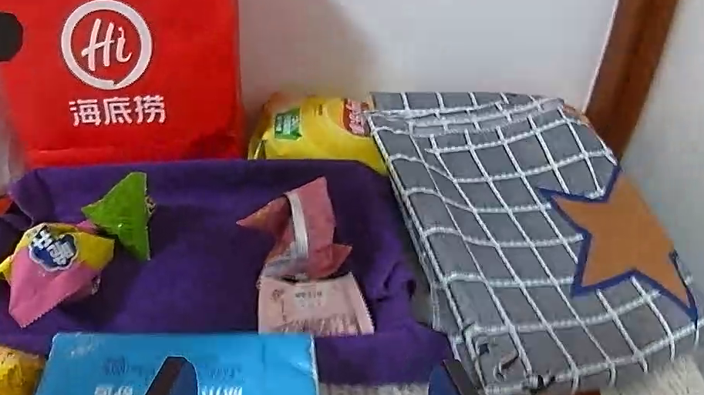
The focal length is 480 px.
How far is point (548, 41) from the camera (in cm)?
48.8
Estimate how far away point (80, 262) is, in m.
0.307
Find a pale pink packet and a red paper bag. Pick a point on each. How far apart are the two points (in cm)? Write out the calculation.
Pale pink packet: at (331, 307), depth: about 32.6 cm
Red paper bag: at (126, 68), depth: about 36.3 cm
Gap across the image: about 26.0 cm
Depth gap = 36.3 - 32.6 = 3.7 cm
Distance = sqrt(gap across the image^2 + depth gap^2) = sqrt(26.0^2 + 3.7^2) = 26.3 cm
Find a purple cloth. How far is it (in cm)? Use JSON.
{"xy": [198, 279], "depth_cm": 35.7}
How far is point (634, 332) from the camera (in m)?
0.307
